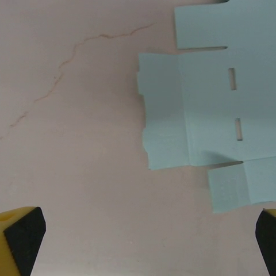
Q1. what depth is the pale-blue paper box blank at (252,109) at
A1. 19.8 centimetres

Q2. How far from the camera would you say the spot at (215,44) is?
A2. 19.8 centimetres

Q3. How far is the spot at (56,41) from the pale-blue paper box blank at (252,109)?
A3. 18.1 centimetres

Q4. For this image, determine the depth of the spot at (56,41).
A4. 19.3 centimetres

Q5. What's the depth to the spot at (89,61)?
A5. 19.4 centimetres

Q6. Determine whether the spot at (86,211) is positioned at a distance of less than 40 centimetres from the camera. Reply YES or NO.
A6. YES

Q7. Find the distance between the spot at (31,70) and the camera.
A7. 19.2 centimetres

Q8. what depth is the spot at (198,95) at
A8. 19.7 centimetres

